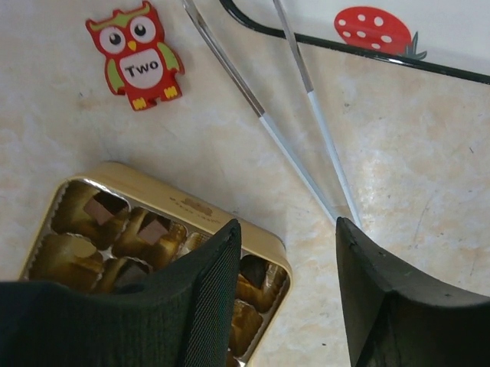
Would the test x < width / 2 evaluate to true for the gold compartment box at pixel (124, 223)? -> yes
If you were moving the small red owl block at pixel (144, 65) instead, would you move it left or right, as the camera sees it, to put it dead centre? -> right
